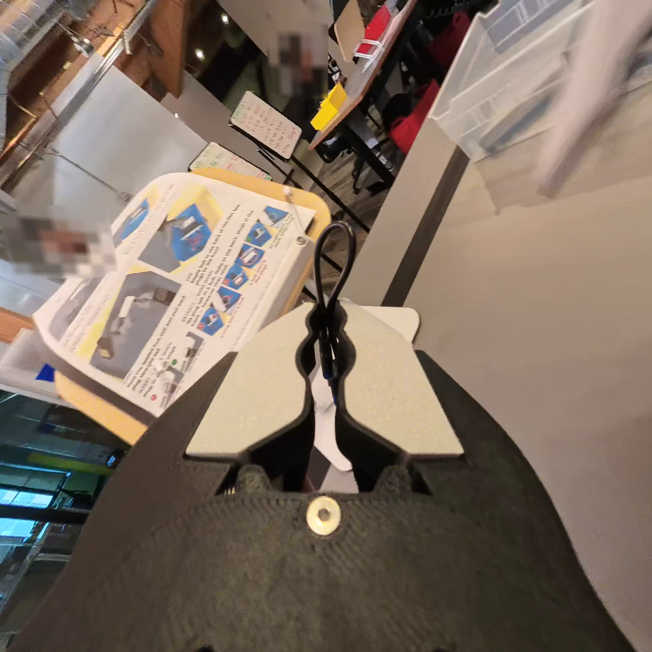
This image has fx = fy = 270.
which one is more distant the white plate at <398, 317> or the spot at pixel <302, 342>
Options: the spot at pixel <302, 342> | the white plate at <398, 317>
the white plate at <398, 317>
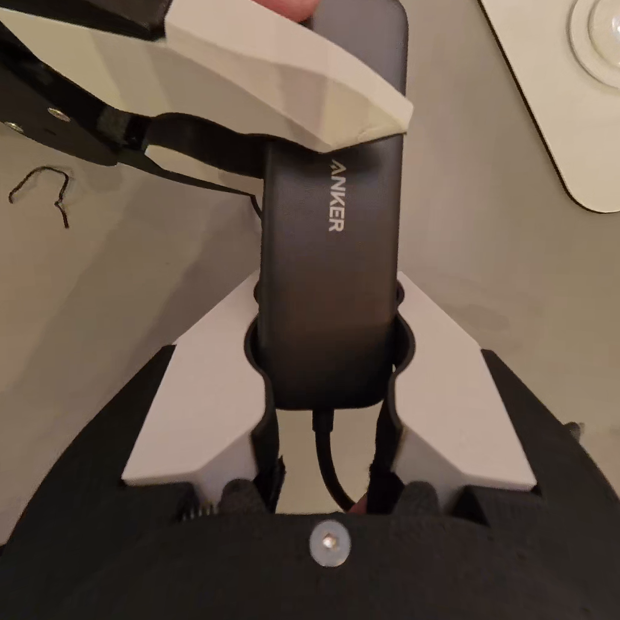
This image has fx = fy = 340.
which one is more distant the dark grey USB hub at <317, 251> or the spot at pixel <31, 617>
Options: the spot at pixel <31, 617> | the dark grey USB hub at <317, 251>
the dark grey USB hub at <317, 251>
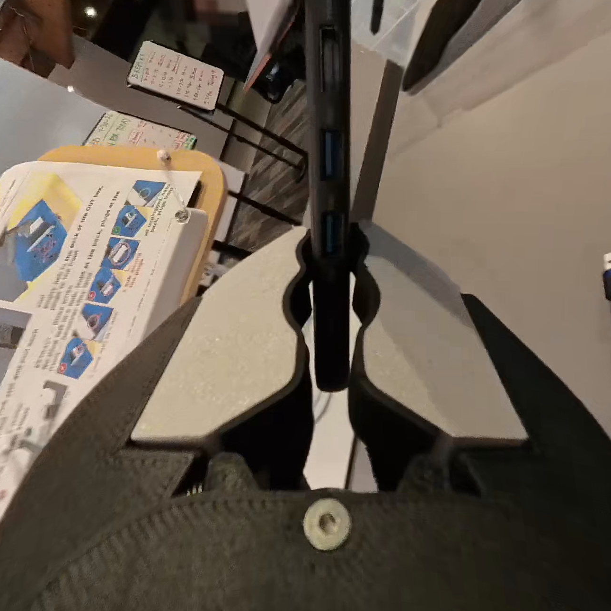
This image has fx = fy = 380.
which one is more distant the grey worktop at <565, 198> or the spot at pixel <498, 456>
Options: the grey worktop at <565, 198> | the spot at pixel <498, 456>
the grey worktop at <565, 198>
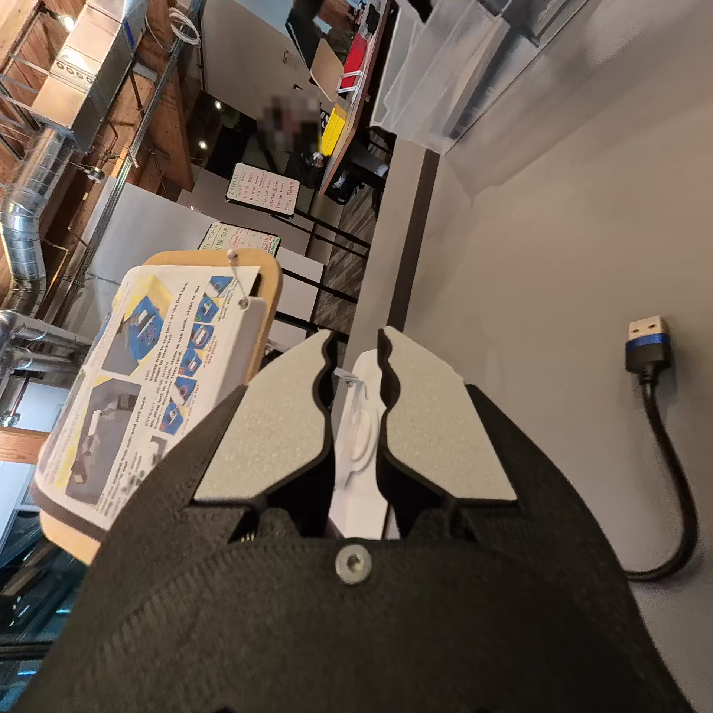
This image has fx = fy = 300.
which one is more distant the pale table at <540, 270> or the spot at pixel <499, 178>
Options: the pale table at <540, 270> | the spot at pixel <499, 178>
the spot at pixel <499, 178>
